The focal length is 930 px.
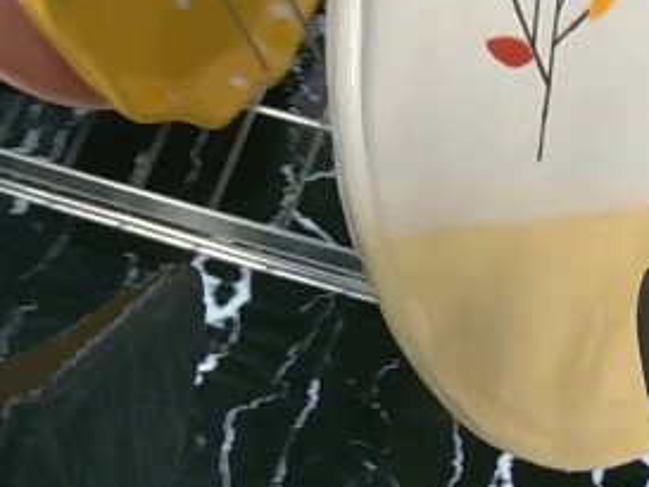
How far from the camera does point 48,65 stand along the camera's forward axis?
31.5 centimetres

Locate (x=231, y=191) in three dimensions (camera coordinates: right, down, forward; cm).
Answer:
(-3.7, -2.2, 39.1)

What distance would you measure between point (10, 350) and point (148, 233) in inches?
2.62

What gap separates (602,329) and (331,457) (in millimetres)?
160

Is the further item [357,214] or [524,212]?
[524,212]

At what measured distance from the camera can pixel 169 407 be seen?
0.137m

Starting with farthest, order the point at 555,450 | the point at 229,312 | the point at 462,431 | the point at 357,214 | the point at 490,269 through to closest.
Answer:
the point at 229,312 > the point at 462,431 > the point at 555,450 > the point at 490,269 > the point at 357,214

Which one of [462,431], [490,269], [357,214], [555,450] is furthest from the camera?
[462,431]

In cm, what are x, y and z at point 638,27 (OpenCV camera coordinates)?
(7.1, -4.9, 20.3)

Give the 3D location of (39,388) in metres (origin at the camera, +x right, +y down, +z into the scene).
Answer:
(-0.029, 0.014, 0.099)

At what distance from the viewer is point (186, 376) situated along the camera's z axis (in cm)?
14.7

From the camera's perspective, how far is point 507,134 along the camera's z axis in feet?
0.606

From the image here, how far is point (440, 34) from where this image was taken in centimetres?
16.7

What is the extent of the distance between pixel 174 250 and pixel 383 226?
0.224 metres

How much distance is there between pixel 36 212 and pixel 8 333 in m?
0.051

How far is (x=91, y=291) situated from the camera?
1.241 feet

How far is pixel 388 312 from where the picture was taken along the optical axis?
17.9 cm

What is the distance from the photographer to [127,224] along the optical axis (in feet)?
1.242

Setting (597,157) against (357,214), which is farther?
(597,157)

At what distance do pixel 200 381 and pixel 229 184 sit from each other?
8.2 cm

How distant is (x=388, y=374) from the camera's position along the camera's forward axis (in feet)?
1.174

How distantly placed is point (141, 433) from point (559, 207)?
11.0 centimetres

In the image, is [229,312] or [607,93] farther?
[229,312]
